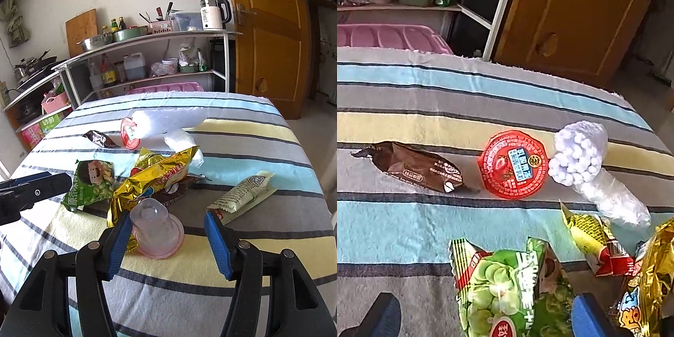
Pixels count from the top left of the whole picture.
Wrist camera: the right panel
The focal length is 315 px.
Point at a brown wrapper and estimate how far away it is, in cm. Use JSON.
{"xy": [416, 169], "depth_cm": 19.2}
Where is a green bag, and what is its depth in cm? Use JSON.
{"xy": [518, 307], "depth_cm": 13.0}
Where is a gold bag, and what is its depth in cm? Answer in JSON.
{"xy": [651, 282], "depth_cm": 14.7}
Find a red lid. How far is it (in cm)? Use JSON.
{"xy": [514, 164], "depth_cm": 20.5}
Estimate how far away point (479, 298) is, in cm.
13.5
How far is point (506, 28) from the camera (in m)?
1.070
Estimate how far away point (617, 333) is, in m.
0.087
